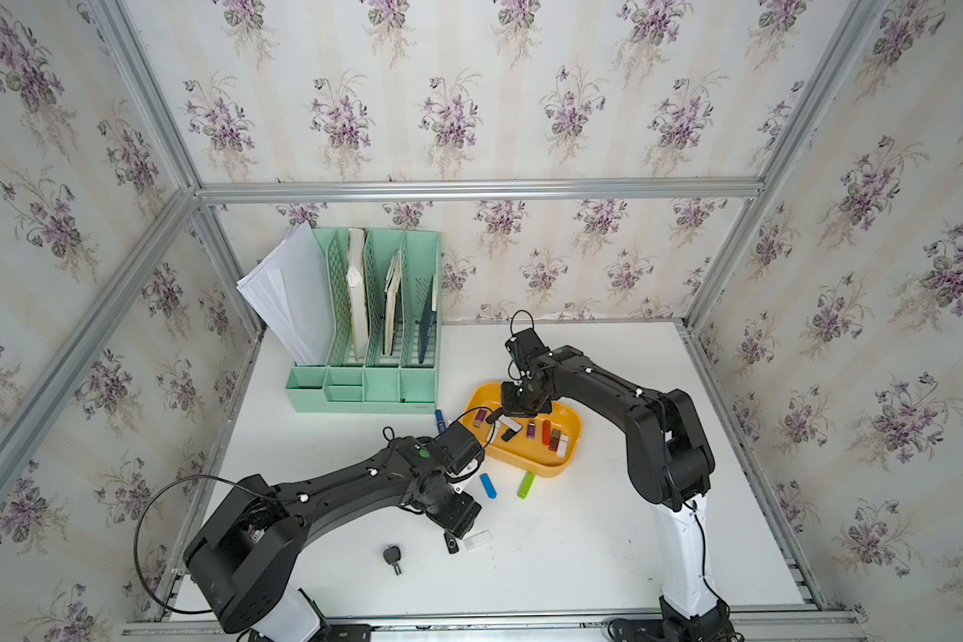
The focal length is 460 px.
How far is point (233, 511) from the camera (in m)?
0.455
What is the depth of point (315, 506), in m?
0.478
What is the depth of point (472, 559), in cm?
84.8
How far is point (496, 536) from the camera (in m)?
0.868
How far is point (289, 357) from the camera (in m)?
1.017
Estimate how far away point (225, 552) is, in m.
0.459
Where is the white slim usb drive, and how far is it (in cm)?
(515, 529), 88.2 cm
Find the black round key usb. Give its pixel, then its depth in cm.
(391, 555), 81.5 cm
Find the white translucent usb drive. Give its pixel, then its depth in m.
(480, 537), 0.867 m
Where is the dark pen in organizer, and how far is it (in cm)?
(421, 352), 112.2 cm
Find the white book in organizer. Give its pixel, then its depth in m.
(360, 343), 1.075 m
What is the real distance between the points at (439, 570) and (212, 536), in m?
0.476
